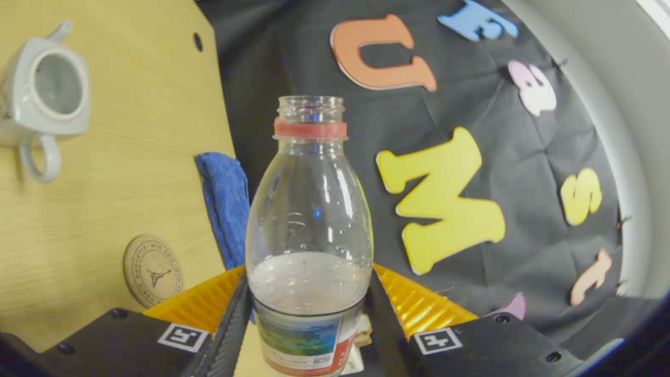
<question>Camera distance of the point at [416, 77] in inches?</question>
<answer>About 29.9 in.</answer>
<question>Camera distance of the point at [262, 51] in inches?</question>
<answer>About 28.7 in.</answer>
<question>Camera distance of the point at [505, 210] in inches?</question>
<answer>About 27.1 in.</answer>
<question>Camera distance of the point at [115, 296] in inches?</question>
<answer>About 6.0 in.</answer>
